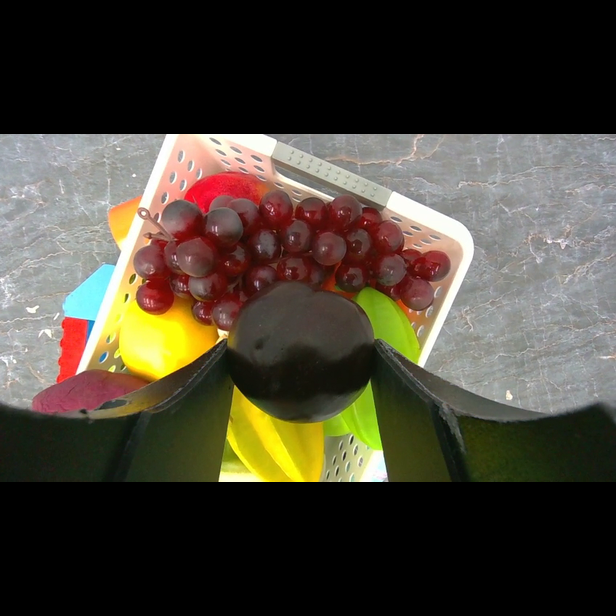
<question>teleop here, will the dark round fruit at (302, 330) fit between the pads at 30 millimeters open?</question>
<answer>No.</answer>
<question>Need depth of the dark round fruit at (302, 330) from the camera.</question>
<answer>116 millimeters.</answer>
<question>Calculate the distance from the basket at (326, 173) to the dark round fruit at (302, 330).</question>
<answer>123 millimeters.</answer>
